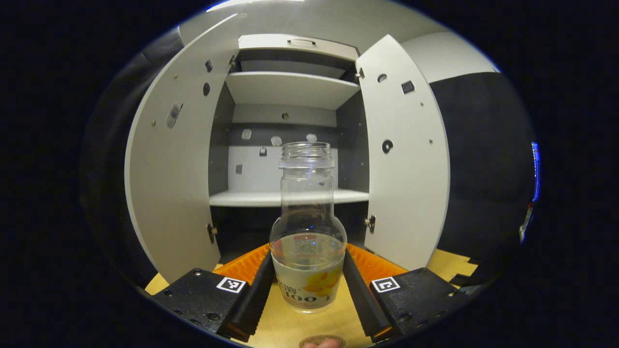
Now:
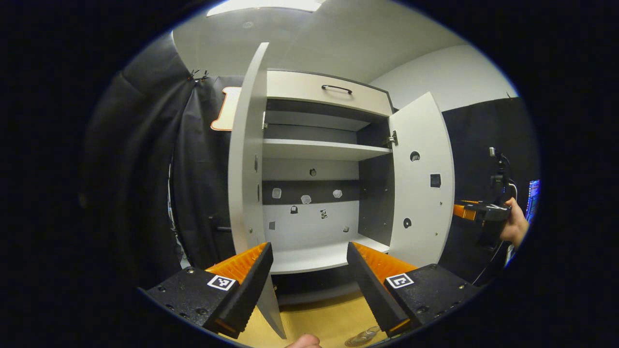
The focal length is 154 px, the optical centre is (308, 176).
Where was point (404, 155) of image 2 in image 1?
[371, 81]
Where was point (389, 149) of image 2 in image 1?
[357, 83]
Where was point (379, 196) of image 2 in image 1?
[354, 135]
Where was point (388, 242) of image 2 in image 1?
[367, 187]
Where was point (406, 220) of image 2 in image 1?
[385, 143]
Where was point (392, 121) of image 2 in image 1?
[358, 62]
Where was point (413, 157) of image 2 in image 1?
[380, 79]
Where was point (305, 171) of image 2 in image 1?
[277, 115]
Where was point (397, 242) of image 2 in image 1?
[378, 182]
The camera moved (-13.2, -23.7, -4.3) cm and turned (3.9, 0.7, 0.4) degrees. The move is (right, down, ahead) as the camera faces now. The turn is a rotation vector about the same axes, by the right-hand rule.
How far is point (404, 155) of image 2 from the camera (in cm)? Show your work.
Same point in image 1: (371, 81)
Lens distortion: too large to triangulate
Depth by eye ≈ 45.4 cm
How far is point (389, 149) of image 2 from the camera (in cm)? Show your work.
Same point in image 1: (357, 83)
Lens distortion: too large to triangulate
Depth by eye ≈ 52.5 cm
